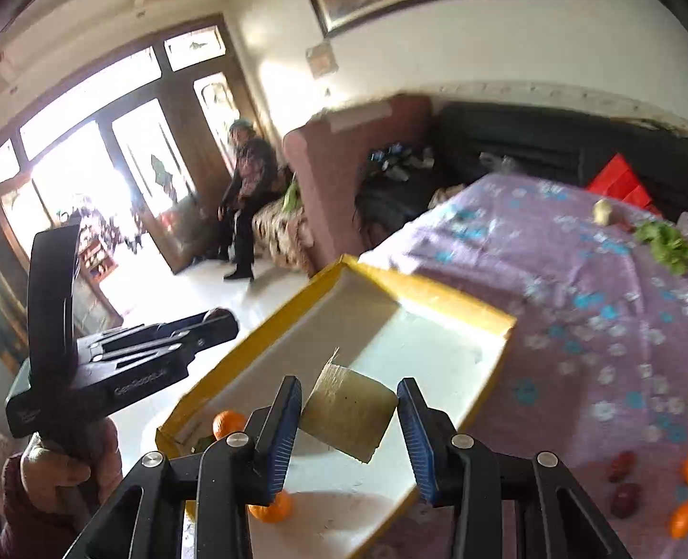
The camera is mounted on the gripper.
**Question:** how far away is the purple flowered cloth located at (590,314) from the camera in this shot
I need it in centimeters. A rough figure will do.
**Answer:** 25 centimeters

**Question:** How much more distant than the surface at (484,278) is the surface at (422,183) in centimeters? A rough figure will do.
**Answer:** 95 centimeters

**Question:** Check: the surface at (328,238) nearer than 300 centimeters to camera? (yes/no)
**Answer:** Yes

**Question:** Which of these is closer to the viewer: the surface at (221,453) or the surface at (484,362)?
**Answer:** The surface at (221,453)

**Question:** What's the depth to the surface at (121,286) in centimeters? A rough figure will do.
**Answer:** 311 centimeters

**Question:** what is distance between the purple flowered cloth located at (590,314) and the surface at (214,85)
I need it in centimeters. A rough figure will do.
**Answer:** 340 centimeters

**Question:** the depth at the surface at (214,85) in centimeters? A rough figure will do.
**Answer:** 236 centimeters

